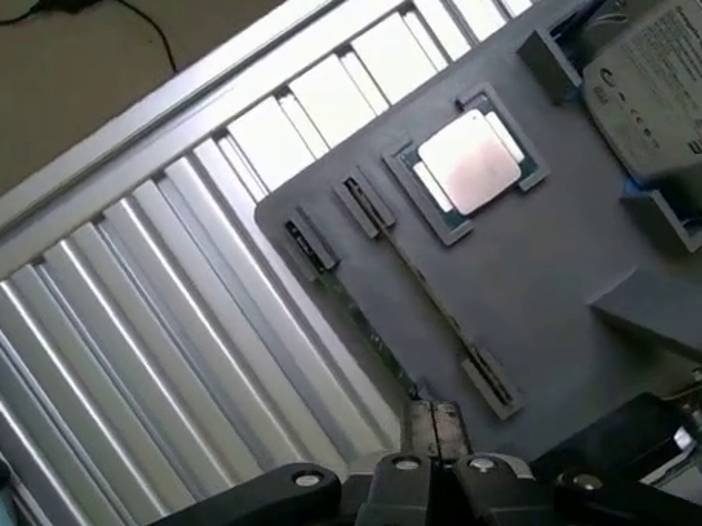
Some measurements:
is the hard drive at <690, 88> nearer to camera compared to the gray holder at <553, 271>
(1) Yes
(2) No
1
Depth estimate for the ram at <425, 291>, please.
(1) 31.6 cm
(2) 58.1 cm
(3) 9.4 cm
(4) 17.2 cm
1
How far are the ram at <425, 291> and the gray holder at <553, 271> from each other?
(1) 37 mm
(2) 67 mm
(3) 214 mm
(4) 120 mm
2
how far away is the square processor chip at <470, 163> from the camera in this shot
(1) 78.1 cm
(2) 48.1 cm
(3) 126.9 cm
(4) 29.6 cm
4
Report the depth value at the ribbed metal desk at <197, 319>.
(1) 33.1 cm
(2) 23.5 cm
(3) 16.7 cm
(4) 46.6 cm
1
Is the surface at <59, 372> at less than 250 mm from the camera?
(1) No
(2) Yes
1
